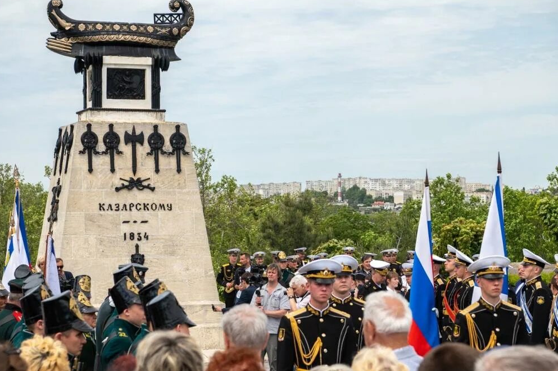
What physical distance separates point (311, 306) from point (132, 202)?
11.7 m

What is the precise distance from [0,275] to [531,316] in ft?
78.6

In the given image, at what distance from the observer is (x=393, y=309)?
7.02 meters

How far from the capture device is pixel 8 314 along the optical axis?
35.3 ft

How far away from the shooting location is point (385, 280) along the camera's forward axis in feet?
60.8

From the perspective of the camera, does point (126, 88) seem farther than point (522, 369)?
Yes

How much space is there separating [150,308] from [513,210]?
168 ft

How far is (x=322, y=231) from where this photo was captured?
54185 millimetres

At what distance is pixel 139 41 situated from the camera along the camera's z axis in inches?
813

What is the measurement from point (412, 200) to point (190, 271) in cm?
4562

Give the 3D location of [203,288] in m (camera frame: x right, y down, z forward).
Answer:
(-1.42, 1.94, 20.77)

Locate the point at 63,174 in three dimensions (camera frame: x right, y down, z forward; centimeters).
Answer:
(-409, -21, 2087)

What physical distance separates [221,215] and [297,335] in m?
29.7

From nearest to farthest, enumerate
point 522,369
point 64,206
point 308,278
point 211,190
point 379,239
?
point 522,369 < point 308,278 < point 64,206 < point 211,190 < point 379,239

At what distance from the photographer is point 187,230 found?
68.1 feet

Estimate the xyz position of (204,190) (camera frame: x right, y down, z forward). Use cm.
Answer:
(-259, 18, 3839)

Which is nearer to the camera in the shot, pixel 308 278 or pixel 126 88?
pixel 308 278

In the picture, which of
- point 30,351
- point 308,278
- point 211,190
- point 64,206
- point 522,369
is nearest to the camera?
point 522,369

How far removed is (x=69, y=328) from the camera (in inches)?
307

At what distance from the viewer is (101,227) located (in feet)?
66.6

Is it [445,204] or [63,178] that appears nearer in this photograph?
[63,178]

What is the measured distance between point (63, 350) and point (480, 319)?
452 centimetres

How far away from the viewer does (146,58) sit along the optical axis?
817 inches
